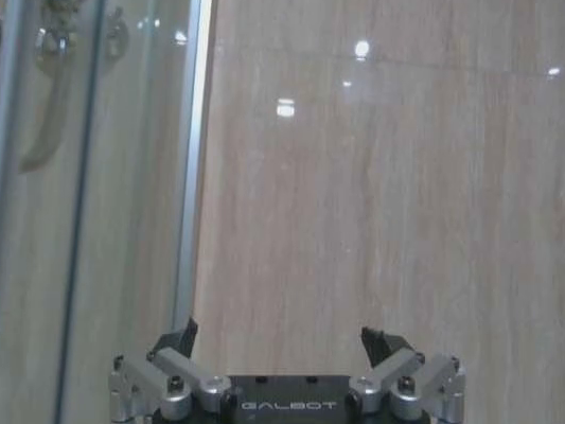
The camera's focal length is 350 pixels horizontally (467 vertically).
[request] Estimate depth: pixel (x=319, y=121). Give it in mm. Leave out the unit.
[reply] 625
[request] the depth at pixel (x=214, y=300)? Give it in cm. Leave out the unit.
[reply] 58.9
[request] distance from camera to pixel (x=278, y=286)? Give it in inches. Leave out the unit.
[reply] 23.5
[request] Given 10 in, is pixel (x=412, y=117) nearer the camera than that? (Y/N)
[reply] N
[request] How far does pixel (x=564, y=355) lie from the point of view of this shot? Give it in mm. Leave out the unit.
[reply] 601
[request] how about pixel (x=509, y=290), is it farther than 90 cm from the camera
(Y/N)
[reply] N
